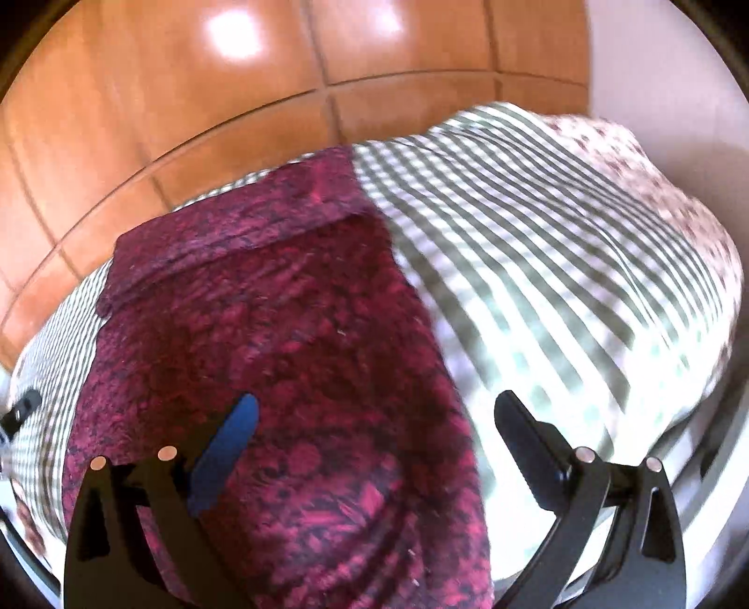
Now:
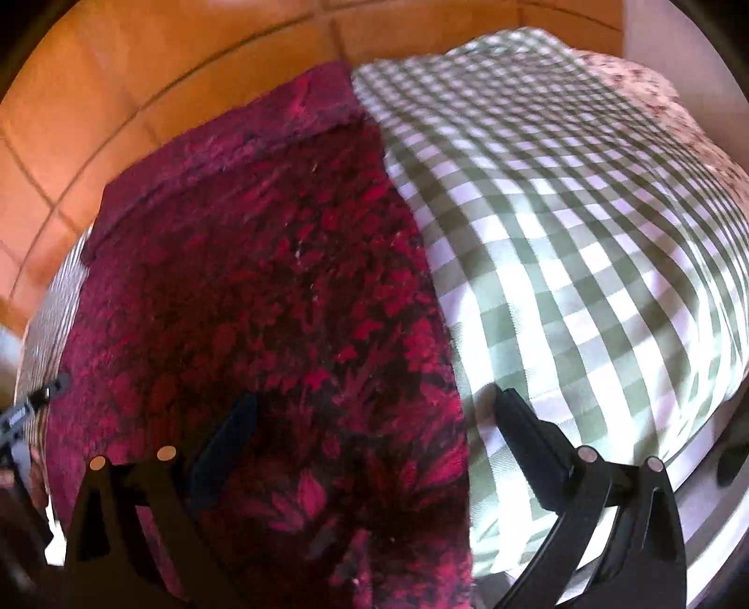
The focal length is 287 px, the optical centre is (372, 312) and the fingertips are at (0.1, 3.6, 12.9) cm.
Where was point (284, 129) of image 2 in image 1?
[306, 215]
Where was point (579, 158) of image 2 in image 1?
[544, 237]
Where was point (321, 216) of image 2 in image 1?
[352, 302]
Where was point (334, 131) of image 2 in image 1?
[350, 221]
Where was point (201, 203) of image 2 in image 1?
[233, 276]
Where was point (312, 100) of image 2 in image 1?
[329, 189]
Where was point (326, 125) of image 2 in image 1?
[343, 214]
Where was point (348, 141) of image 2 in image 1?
[364, 236]
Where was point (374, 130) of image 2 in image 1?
[383, 224]
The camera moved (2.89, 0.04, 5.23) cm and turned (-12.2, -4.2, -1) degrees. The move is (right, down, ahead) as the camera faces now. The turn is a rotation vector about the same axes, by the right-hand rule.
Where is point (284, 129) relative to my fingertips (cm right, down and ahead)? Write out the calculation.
Same point in image 1: (306, 215)
Lens distortion: too large to triangulate
Depth by eye ≈ 20.3 cm
Right of the camera ≈ -7.6 cm
Down from the camera ≈ -15.8 cm
Offset = (right, down, depth) - fingertips = (-7.6, -15.8, 20.3) - (0.1, 3.6, 12.9) = (-7.7, -19.4, 7.4) cm
Between the fingers? no
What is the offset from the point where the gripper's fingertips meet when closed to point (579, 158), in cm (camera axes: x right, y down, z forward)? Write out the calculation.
Same point in image 1: (544, 237)
Lens distortion: too large to triangulate
Depth by eye ≈ 15.6 cm
Right of the camera ≈ 16.2 cm
Down from the camera ≈ -12.0 cm
Offset = (right, down, depth) - fingertips = (16.2, -12.0, 15.6) - (0.1, 3.6, 12.9) = (16.1, -15.6, 2.7) cm
Between the fingers? no
